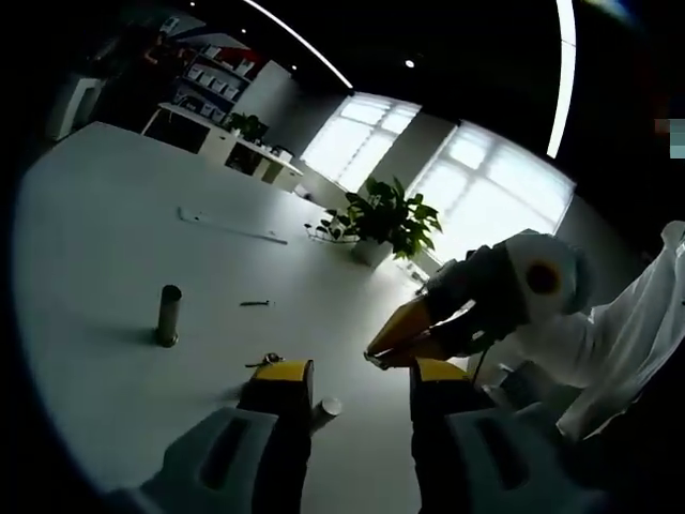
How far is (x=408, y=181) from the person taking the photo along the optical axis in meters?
2.71

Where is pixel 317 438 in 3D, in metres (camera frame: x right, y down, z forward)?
(-0.041, 0.183, 0.181)

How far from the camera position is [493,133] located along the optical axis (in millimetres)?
2147

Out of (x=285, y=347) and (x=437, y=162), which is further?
(x=437, y=162)

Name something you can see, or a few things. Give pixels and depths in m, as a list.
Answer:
- spare cotter pin (254, 304): 0.303 m

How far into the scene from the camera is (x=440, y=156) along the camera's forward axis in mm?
2592

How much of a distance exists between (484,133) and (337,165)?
234.8 cm

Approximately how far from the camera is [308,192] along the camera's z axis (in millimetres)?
3689

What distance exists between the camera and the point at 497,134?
2.12 m

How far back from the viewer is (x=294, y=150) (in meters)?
4.13

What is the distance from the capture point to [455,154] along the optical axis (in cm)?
249.5

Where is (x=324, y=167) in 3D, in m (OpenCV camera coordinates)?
(-0.558, -1.626, 3.669)

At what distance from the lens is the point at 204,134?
189.7 centimetres

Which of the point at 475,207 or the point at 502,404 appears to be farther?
the point at 475,207

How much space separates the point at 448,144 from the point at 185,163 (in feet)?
9.68

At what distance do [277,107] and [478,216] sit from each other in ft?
16.01

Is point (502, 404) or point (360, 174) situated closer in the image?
point (502, 404)

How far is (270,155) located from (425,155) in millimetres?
2141
